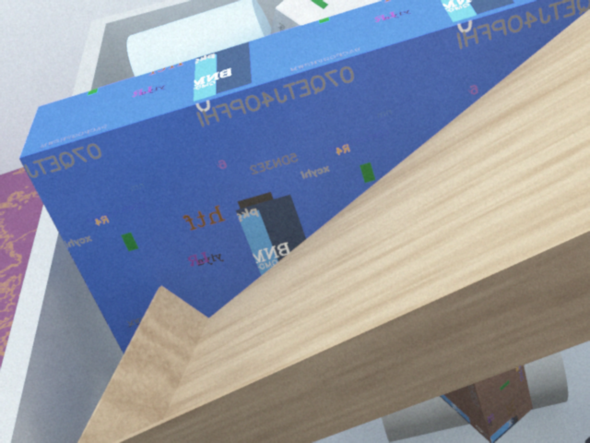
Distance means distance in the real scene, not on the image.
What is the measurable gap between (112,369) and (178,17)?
0.331 metres

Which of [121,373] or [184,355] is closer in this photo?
[121,373]

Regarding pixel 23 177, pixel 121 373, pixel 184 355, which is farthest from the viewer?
pixel 23 177

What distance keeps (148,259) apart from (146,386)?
0.066 m

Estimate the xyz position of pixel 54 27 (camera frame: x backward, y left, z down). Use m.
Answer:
(-0.905, 0.232, -0.188)

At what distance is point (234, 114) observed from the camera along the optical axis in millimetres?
444

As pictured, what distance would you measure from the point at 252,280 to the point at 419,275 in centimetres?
14.5

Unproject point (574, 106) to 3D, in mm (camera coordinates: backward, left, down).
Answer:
(-375, -112, -46)

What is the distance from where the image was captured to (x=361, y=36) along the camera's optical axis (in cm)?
44.7

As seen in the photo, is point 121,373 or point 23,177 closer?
point 121,373

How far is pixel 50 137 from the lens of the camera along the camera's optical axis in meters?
0.457

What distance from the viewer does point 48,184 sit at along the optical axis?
45.7 cm

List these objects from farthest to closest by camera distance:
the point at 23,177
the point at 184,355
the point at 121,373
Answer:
the point at 23,177
the point at 184,355
the point at 121,373

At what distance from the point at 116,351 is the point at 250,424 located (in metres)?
0.243

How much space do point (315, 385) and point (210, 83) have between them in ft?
0.602

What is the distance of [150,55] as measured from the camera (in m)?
0.676

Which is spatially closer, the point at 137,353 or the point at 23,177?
the point at 137,353

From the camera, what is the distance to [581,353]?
582 mm

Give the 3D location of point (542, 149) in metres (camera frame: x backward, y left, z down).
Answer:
(-0.370, -0.098, -0.029)

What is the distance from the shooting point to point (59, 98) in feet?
3.098

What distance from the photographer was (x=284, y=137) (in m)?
0.452

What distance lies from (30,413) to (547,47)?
0.291m

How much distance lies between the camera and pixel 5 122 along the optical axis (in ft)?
3.102
